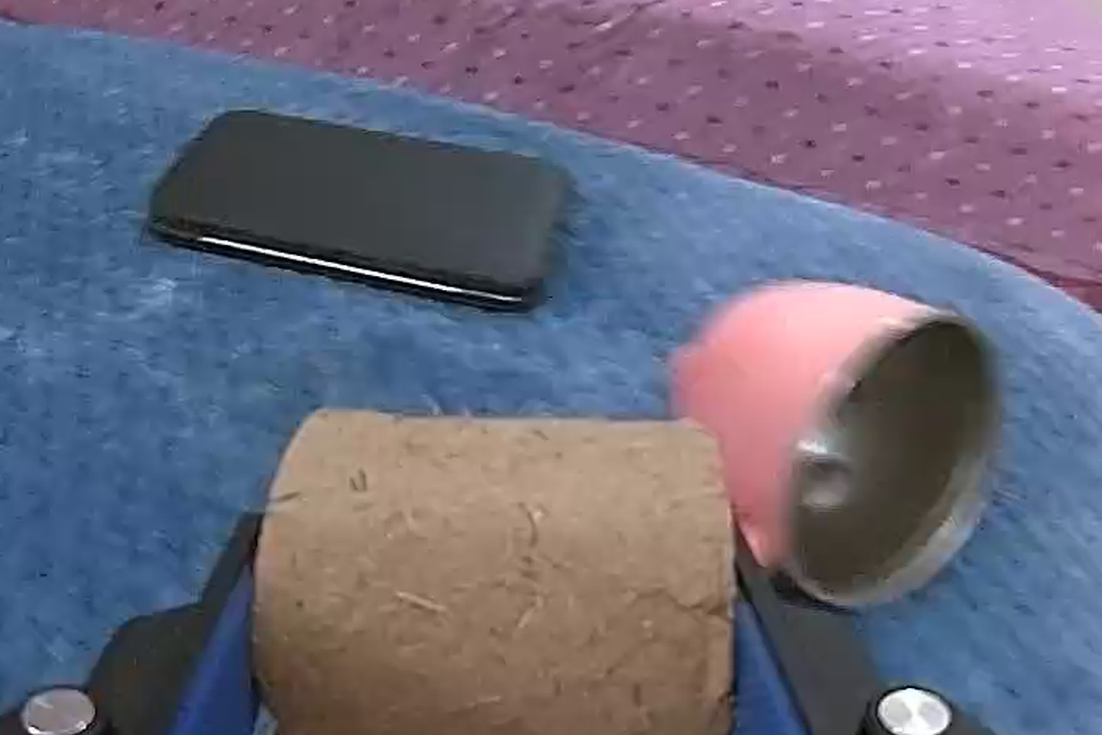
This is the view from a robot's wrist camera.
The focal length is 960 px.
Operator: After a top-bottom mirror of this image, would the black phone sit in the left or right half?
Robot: left
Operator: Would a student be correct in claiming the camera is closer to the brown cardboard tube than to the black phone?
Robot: yes
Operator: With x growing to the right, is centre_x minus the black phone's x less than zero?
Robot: no
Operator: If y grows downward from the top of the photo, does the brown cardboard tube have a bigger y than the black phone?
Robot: yes
